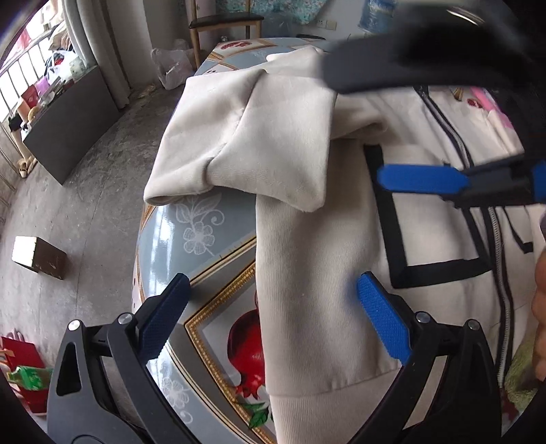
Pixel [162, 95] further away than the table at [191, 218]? Yes
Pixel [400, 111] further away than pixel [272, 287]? Yes
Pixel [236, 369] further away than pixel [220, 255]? No
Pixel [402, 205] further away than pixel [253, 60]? No
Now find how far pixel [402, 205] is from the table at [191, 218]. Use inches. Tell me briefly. Roughly 6.1 inches.
